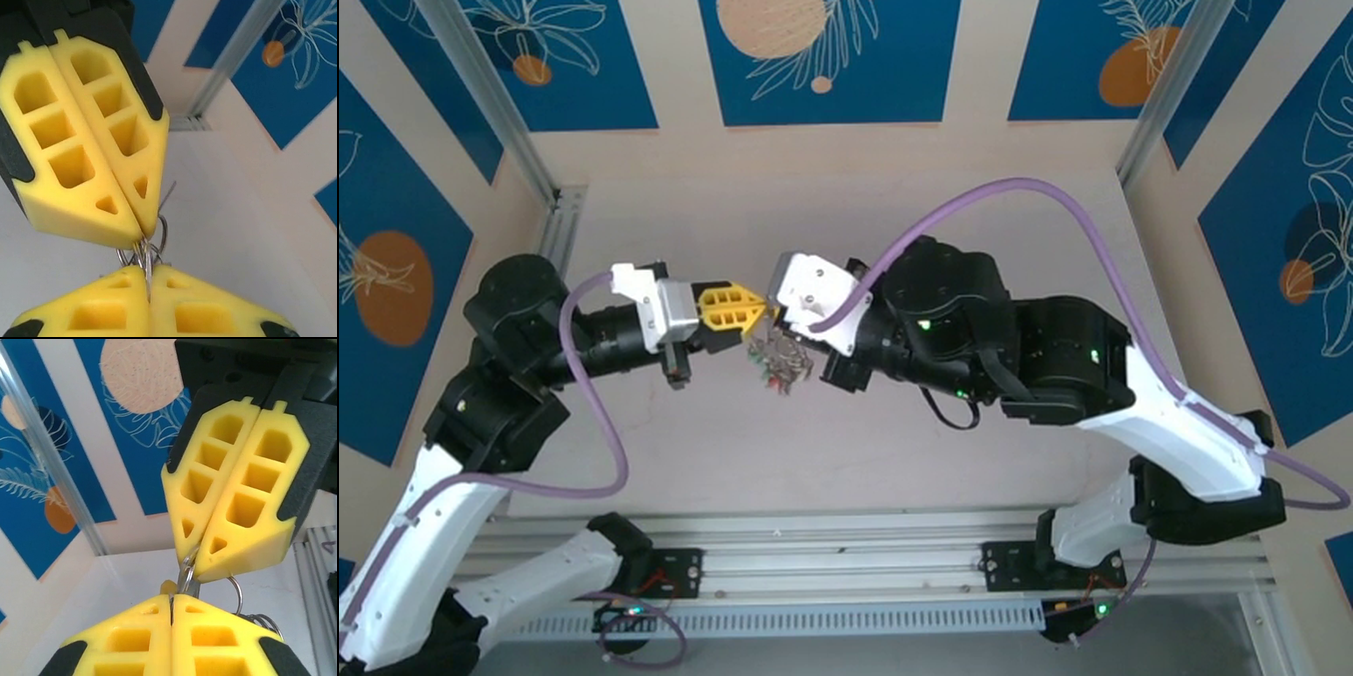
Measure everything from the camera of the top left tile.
<question>What is the distance between point (324, 160) and point (222, 194), measured point to point? (in cm) Answer in JSON.</question>
<answer>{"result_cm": 23.5}</answer>
<question>Work out whether point (152, 104) or point (324, 160) is the more distant one. Answer in JSON.</question>
<answer>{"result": "point (324, 160)"}</answer>
<question>Taking 40 centimeters as the threshold, is point (222, 194) beyond it from the camera? Answer in JSON.</question>
<answer>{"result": true}</answer>
<question>What is the Euclidean distance between point (219, 240) and point (152, 104)? (in cm) Answer in JSON.</question>
<answer>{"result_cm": 67.7}</answer>
<question>From where this photo was taken, how far away is point (250, 260)? (in cm) Answer in JSON.</question>
<answer>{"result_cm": 75.1}</answer>
